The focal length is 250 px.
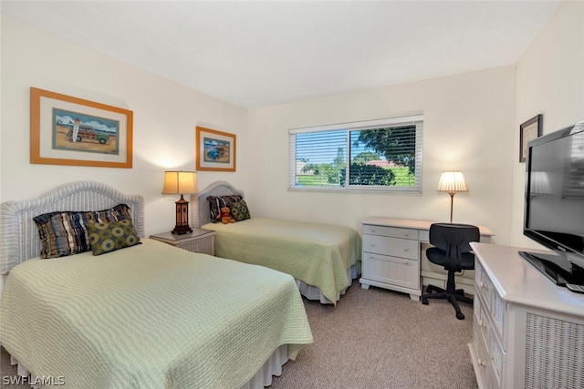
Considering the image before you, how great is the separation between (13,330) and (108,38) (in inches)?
90.0

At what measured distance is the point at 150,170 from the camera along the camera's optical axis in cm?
282

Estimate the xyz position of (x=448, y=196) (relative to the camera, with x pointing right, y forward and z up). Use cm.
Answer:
(181, 286, -2)

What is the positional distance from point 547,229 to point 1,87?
12.2 feet

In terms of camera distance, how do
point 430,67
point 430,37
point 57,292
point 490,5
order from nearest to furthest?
point 57,292 < point 490,5 < point 430,37 < point 430,67

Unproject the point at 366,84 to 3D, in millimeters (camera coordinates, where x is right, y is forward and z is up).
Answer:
(930, 3086, 1381)

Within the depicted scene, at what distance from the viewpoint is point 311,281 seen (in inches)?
98.6

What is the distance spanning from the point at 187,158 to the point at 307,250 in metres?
2.00

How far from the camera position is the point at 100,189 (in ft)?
7.72

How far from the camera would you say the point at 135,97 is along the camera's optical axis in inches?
104

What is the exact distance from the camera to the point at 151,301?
126 cm

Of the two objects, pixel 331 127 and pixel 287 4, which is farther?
pixel 331 127

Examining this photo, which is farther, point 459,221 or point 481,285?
point 459,221

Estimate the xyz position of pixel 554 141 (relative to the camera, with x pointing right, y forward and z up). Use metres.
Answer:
(1.34, 1.26, 0.27)

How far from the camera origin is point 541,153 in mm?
1386

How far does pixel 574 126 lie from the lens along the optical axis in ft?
3.59

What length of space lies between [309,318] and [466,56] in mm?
2924

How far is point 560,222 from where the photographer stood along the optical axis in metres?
1.22

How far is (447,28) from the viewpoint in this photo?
195 centimetres

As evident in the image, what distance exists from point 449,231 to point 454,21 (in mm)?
1719

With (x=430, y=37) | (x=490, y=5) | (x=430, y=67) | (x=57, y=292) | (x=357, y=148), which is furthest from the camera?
(x=357, y=148)

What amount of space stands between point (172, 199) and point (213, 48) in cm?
179

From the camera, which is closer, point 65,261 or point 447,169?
point 65,261
